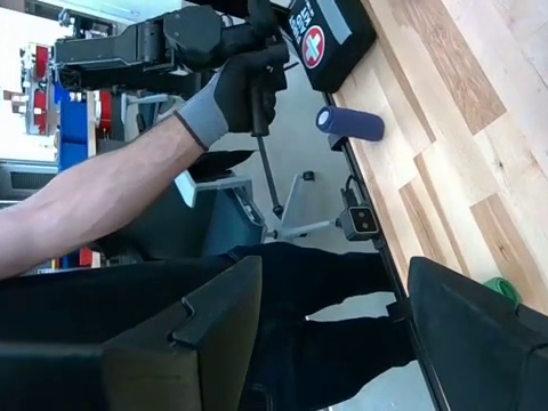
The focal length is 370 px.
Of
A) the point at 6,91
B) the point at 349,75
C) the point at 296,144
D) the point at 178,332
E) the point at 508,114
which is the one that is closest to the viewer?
the point at 178,332

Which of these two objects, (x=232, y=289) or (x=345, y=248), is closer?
(x=232, y=289)

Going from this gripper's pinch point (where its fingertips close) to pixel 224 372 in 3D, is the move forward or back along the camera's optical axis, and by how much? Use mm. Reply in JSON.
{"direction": "back", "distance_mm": 36}

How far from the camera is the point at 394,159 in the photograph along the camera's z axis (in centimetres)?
53.5

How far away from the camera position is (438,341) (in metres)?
0.084

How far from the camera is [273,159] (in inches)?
98.12

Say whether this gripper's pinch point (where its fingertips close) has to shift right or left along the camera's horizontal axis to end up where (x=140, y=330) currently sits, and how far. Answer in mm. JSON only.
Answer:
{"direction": "left", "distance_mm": 41}

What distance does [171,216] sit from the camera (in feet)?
5.953

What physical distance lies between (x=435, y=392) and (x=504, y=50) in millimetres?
426

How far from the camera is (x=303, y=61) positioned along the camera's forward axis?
2.139 feet

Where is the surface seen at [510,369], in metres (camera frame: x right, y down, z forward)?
(0.040, 0.028, 0.059)

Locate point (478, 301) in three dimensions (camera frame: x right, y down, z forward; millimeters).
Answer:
(41, 19, 71)

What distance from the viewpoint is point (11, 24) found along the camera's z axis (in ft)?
15.505

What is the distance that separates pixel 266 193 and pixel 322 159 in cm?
64.2

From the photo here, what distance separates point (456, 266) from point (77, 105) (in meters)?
3.553

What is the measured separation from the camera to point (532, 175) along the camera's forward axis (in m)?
0.369

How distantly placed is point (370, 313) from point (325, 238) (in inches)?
18.46

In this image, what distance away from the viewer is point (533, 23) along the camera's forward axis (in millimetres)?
372

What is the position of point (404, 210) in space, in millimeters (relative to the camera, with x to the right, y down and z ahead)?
(186, 7, 515)

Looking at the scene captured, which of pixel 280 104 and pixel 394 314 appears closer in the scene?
pixel 394 314

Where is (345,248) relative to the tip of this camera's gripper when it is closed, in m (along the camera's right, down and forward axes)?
(0.343, 0.197, 1.736)

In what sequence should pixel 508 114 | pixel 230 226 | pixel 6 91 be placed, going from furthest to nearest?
pixel 6 91, pixel 230 226, pixel 508 114

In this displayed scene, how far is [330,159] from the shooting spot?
1956 mm

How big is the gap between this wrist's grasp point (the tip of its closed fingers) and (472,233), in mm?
387

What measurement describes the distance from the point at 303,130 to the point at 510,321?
7.170 feet

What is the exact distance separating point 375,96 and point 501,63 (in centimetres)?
20.0

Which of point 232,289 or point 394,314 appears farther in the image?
point 394,314
